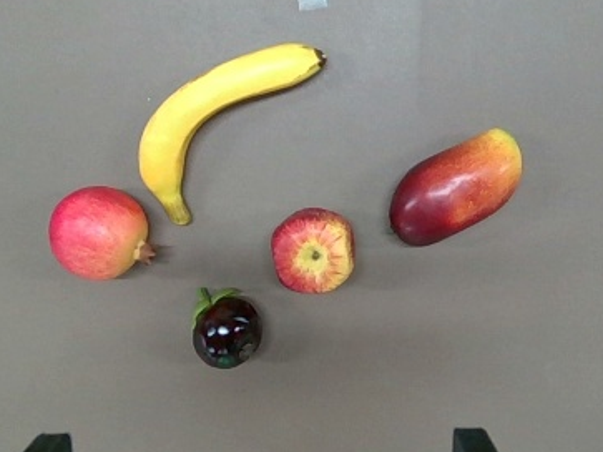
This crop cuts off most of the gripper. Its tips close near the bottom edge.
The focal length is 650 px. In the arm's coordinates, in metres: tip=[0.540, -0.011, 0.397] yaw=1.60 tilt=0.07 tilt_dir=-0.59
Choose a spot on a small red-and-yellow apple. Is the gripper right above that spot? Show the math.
Small red-and-yellow apple: pixel (311, 243)
Spot straight below the gripper: (313, 213)
Offset right in the image ~ -0.002 m
Offset up in the image ~ -0.021 m
Image right, in the arm's axes = (cos(yaw), sin(yaw)) = (cos(1.60), sin(1.60)) = (-0.029, 1.000)
Image up, in the arm's axes = (-sin(yaw), cos(yaw)) = (-1.000, -0.029)
Move = offset right * image right + offset up * image up = -0.002 * (-0.029, 1.000) + (-0.021) * (-1.000, -0.029) = (0.021, -0.001) m
New position = tip + move = (0.540, -0.011) + (0.021, -0.001) = (0.561, -0.012) m
Length of the move = sqrt(0.021**2 + (-0.001)**2) = 0.021 m
Lined up (within 0.02 m)? 0.021 >= 0.02, so no
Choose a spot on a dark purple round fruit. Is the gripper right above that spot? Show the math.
Dark purple round fruit: pixel (226, 334)
Spot straight below the gripper: (313, 213)
Offset right in the image ~ -0.073 m
Offset up in the image ~ -0.098 m
Image right, in the arm's axes = (cos(yaw), sin(yaw)) = (cos(1.60), sin(1.60)) = (-0.029, 1.000)
Image up, in the arm's axes = (-sin(yaw), cos(yaw)) = (-1.000, -0.029)
Move = offset right * image right + offset up * image up = -0.073 * (-0.029, 1.000) + (-0.098) * (-1.000, -0.029) = (0.100, -0.070) m
New position = tip + move = (0.540, -0.011) + (0.100, -0.070) = (0.640, -0.081) m
Length of the move = sqrt(0.100**2 + (-0.070)**2) = 0.122 m
Lined up (within 0.02 m)? 0.122 >= 0.02, so no
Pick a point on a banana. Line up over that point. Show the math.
Banana: pixel (266, 70)
Spot straight below the gripper: (313, 213)
Offset right in the image ~ -0.036 m
Offset up in the image ~ 0.115 m
Image right, in the arm's axes = (cos(yaw), sin(yaw)) = (cos(1.60), sin(1.60)) = (-0.029, 1.000)
Image up, in the arm's axes = (-sin(yaw), cos(yaw)) = (-1.000, -0.029)
Move = offset right * image right + offset up * image up = -0.036 * (-0.029, 1.000) + 0.115 * (-1.000, -0.029) = (-0.114, -0.039) m
New position = tip + move = (0.540, -0.011) + (-0.114, -0.039) = (0.426, -0.050) m
Length of the move = sqrt((-0.114)**2 + (-0.039)**2) = 0.120 m
Lined up before the move (within 0.02 m)? 0.120 >= 0.02, so no
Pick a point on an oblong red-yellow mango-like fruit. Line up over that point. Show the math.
Oblong red-yellow mango-like fruit: pixel (465, 181)
Spot straight below the gripper: (313, 213)
Offset right in the image ~ 0.120 m
Offset up in the image ~ 0.025 m
Image right, in the arm's axes = (cos(yaw), sin(yaw)) = (cos(1.60), sin(1.60)) = (-0.029, 1.000)
Image up, in the arm's axes = (-sin(yaw), cos(yaw)) = (-1.000, -0.029)
Move = offset right * image right + offset up * image up = 0.120 * (-0.029, 1.000) + 0.025 * (-1.000, -0.029) = (-0.028, 0.119) m
New position = tip + move = (0.540, -0.011) + (-0.028, 0.119) = (0.512, 0.108) m
Length of the move = sqrt((-0.028)**2 + 0.119**2) = 0.122 m
Lined up before the move (within 0.02 m)? 0.122 >= 0.02, so no
